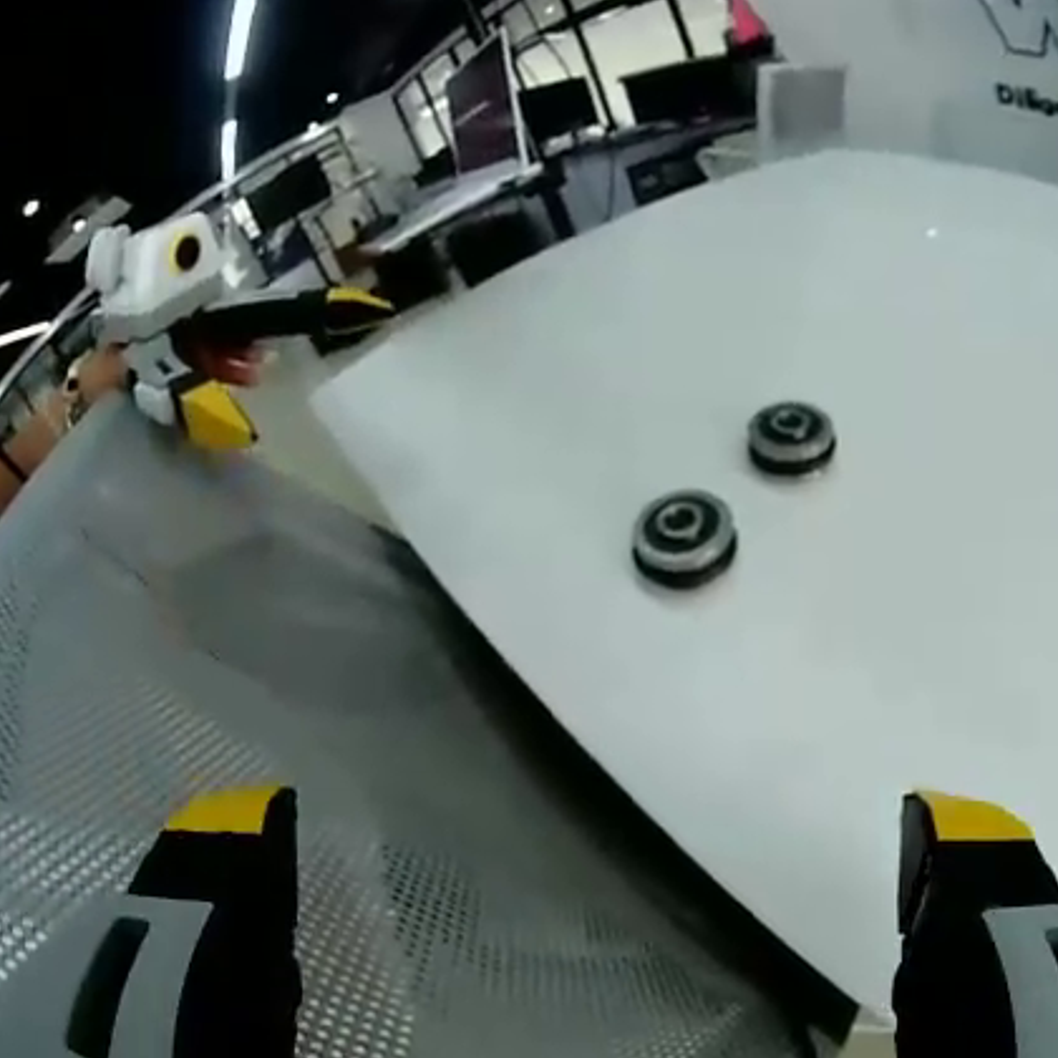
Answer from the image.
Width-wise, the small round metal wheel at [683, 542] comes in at 1.6 inches.
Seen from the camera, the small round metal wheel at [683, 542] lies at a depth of 8.1 inches.
